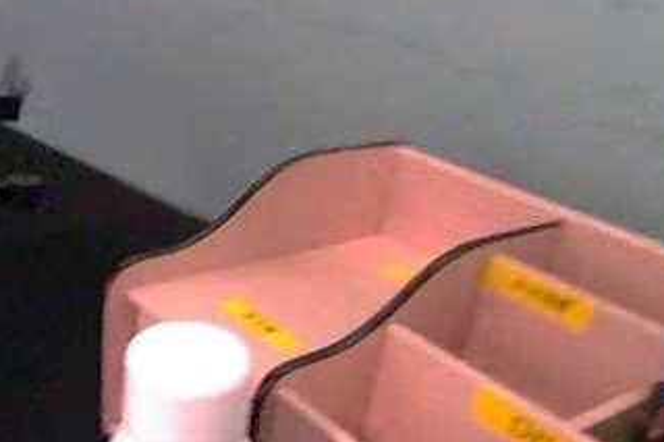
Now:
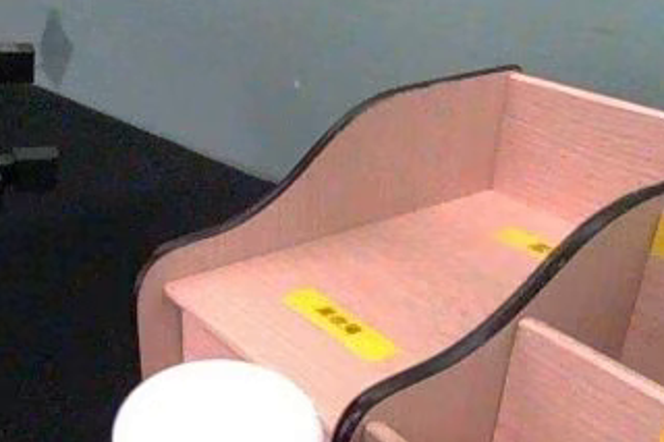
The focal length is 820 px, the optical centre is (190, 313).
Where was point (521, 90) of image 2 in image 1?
[405, 160]
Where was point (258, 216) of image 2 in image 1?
[200, 243]
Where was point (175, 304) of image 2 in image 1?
[133, 306]
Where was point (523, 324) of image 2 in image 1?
[391, 327]
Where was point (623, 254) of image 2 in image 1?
[462, 282]
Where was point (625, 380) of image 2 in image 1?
[452, 363]
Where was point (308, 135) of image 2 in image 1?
[236, 183]
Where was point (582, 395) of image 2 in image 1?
[426, 375]
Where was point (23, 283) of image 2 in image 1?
out of view
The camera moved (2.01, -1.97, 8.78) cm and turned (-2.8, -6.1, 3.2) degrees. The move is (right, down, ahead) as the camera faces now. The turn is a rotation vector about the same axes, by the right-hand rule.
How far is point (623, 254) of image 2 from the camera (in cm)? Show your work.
In image 1: (462, 282)
Lens distortion: small
Without the rotation = (462, 282) rotated by (2.8, 6.1, -3.2) degrees = (561, 221)
Disparity in x = 561 − 623 = -62 px
Pixels from centre = 561 − 190 = 371 px
Depth = (focal length × move right − pixels from centre × move ahead) ÷ disparity = (820 × 2.01 − 371 × 8.78) ÷ (-62) = (1648.2 − 3257.38) ÷ (-62) = -1609.18 ÷ (-62) = 26.0 cm
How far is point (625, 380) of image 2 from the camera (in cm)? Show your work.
In image 1: (452, 363)
Lens distortion: small
Without the rotation = (452, 363) rotated by (2.8, 6.1, -3.2) degrees = (553, 306)
Disparity in y = 306 − 380 = -74 px
Pixels from centre = 306 − 313 = -7 px
Depth = (focal length × move down − pixels from centre × move ahead) ÷ disparity = (820 × (-1.97) − (-7) × 8.78) ÷ (-74) = (-1615.4 − (-61.46)) ÷ (-74) = -1553.94 ÷ (-74) = 21.0 cm
